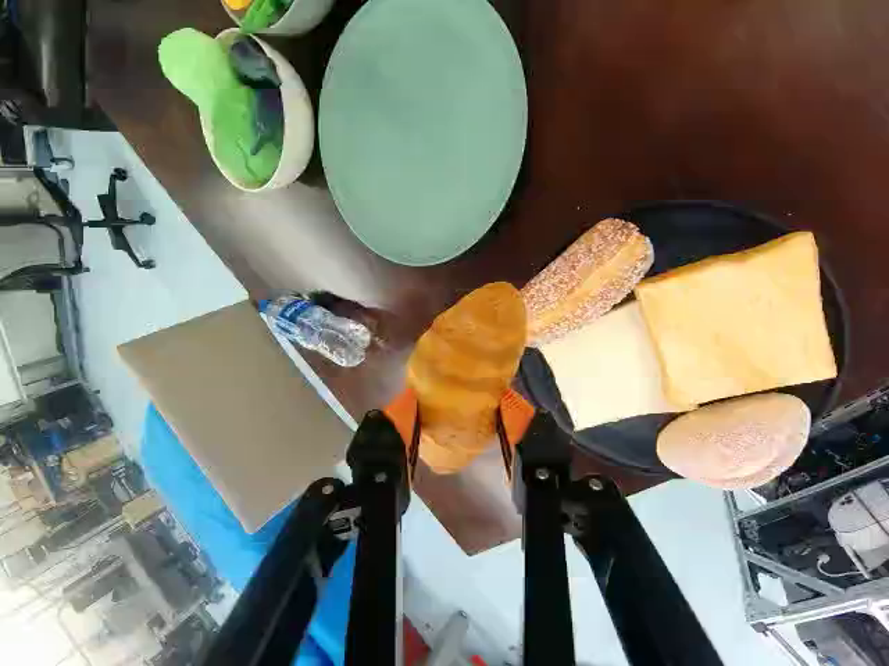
The round bun near (729, 444) lands on which side, left or right, if the image is flipped side-to-side?
(a) right
(b) left
Answer: b
In a 1x2 grid whose cells are indexed by decreasing x, which cell contains the black plate near (689, 232), column 1 or column 0?
(a) column 1
(b) column 0
Answer: b
